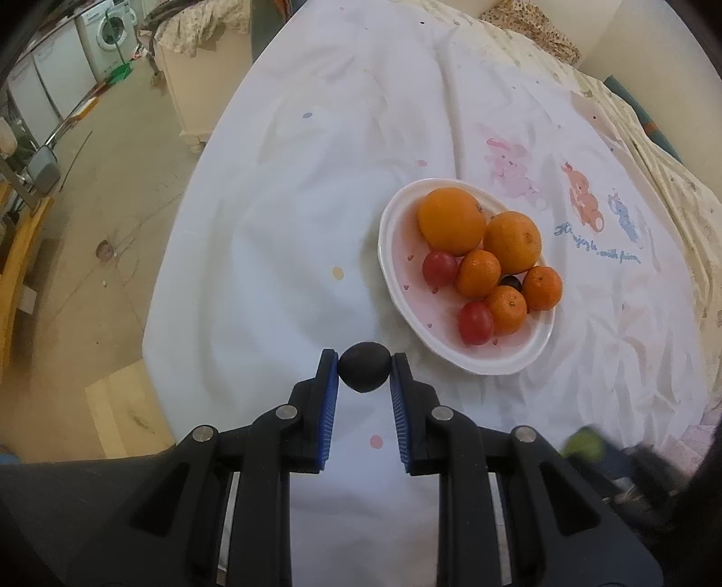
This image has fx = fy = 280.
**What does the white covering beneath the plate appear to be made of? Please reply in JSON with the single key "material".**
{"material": "fabric"}

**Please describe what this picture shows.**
A two-fingered gripper holds a small dark round object above a white cloth with printed cartoon animals, beside a plate of orange and red fruit, with a cluttered room in the background.

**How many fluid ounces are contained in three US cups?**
Three US cups contain 24 US fluid ounces.

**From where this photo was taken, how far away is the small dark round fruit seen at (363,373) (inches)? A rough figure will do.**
4 inches.

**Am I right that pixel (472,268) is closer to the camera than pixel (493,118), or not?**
Yes.

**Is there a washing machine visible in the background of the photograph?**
Yes, at the upper left.

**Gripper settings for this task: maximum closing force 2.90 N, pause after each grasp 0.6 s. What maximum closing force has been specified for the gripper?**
2.90 N

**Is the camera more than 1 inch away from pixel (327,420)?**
Yes.

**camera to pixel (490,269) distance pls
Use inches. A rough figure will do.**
9 inches.

